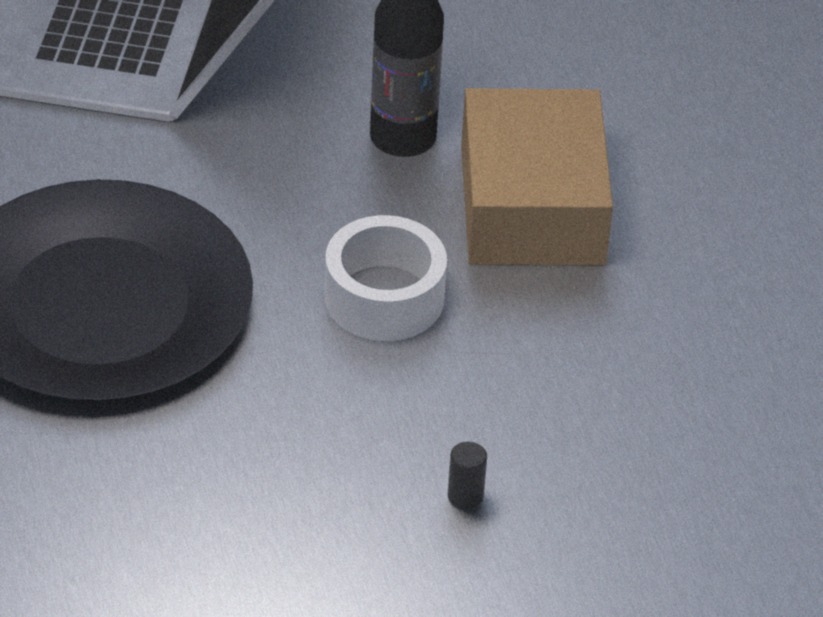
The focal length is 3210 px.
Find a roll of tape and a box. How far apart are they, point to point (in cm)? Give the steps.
Roll of tape: pixel (383, 305), depth ≈ 265.2 cm
Box: pixel (536, 176), depth ≈ 272.7 cm
Offset across the image ≈ 16.9 cm
Depth offset = 272.7 - 265.2 = 7.5 cm
Total distance = sqrt(offset across the image^2 + depth offset^2) = sqrt(16.9^2 + 7.5^2) = 18.5 cm
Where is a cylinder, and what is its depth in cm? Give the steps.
Position in the image: (467, 475)
Opposite edges: (449, 473), (485, 476)
Apparent size = sqrt((485 - 449)^2 + (476 - 473)^2) = 36 px
Actual size ≈ 2.8 cm
Depth = focal length * actual size / apparent size = 3210 * 2.8 / 36 = 249.7 cm
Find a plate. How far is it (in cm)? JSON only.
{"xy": [115, 289], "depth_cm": 270.6}
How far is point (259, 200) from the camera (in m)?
2.794
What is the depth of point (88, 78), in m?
2.877
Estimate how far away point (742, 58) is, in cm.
295.0
